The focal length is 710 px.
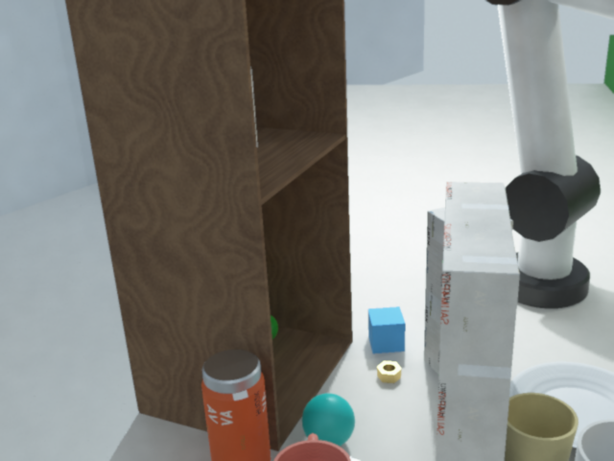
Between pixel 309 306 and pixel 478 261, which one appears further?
pixel 309 306

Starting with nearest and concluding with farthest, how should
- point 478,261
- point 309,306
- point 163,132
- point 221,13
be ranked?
1. point 478,261
2. point 221,13
3. point 163,132
4. point 309,306

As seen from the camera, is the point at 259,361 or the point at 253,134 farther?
the point at 259,361

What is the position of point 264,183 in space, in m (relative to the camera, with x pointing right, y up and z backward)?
(-0.041, 0.045, -0.688)

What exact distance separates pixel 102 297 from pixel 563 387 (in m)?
1.984

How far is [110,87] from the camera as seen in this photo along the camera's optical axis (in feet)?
2.173

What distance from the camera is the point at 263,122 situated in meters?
0.867

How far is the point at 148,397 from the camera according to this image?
0.815 m

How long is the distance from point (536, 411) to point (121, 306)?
0.442 metres

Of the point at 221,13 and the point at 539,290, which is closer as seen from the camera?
the point at 221,13

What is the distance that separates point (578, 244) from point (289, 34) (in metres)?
0.653

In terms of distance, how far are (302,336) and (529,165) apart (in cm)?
38.5

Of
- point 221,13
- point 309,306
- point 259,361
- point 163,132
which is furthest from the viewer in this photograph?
point 309,306

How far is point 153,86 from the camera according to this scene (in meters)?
0.642

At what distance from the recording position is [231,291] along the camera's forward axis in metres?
0.700

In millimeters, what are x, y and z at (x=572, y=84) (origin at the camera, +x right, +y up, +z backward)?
(824, 451, -2204)

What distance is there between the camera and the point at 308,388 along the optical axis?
85.2 centimetres

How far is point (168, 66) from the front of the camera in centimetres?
62.7

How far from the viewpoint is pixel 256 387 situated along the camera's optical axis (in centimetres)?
68.8

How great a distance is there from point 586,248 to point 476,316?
705 mm

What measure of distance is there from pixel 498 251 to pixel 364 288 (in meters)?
0.527

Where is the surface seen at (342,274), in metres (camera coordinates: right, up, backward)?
(0.045, -0.056, -0.907)

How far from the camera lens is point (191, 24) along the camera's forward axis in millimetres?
601
